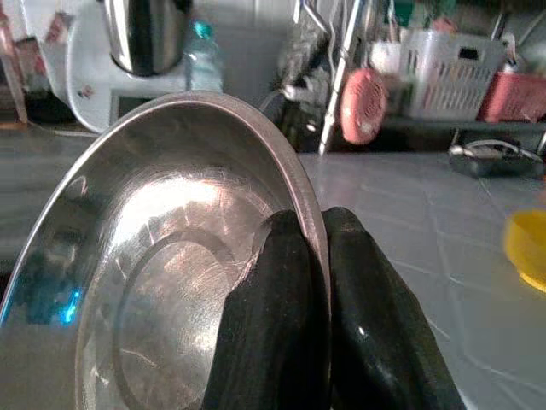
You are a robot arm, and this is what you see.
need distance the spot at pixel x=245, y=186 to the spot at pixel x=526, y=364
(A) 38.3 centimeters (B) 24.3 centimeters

(B) 24.3 centimeters

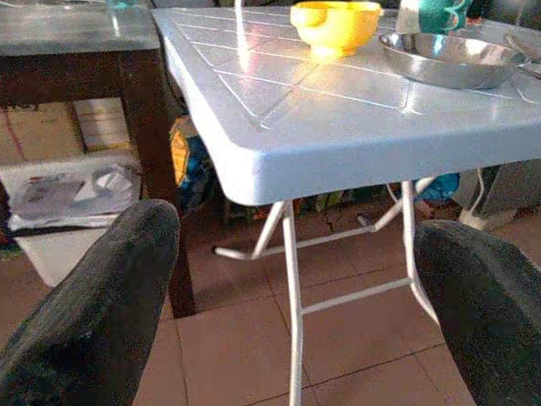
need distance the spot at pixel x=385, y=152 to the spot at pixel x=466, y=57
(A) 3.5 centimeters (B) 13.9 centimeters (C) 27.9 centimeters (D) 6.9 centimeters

(C) 27.9 centimeters

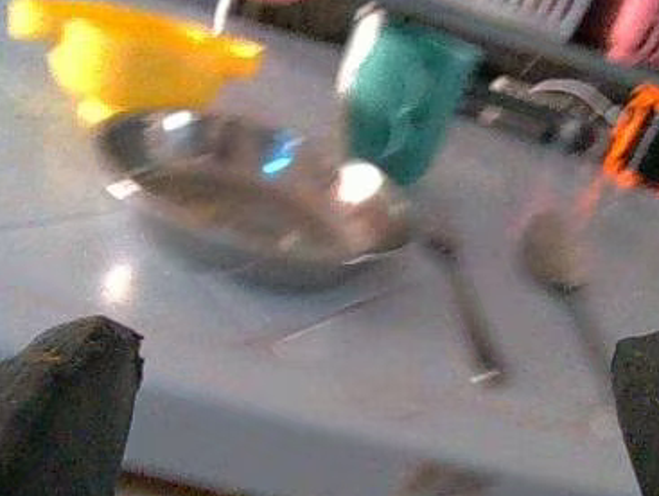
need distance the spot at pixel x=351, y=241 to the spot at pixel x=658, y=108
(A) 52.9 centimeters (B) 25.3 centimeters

(A) 52.9 centimeters

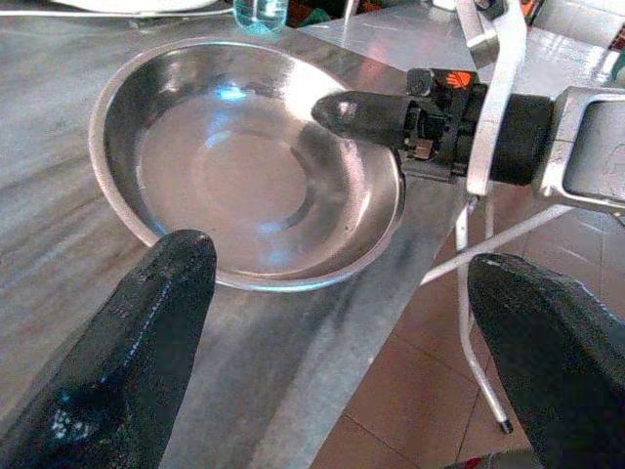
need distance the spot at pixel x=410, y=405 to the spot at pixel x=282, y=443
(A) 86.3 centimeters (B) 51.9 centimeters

(A) 86.3 centimeters

